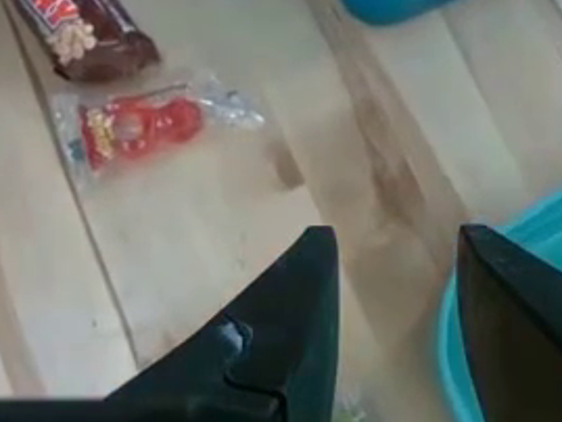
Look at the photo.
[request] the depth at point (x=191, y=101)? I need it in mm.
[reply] 286 millimetres
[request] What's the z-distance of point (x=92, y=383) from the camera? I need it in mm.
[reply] 269 millimetres
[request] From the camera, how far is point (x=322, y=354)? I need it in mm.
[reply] 76 millimetres
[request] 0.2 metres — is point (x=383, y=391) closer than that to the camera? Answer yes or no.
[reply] no
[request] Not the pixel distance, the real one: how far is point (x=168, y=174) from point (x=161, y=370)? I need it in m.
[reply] 0.221 metres
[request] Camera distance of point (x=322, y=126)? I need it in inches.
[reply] 11.3 inches
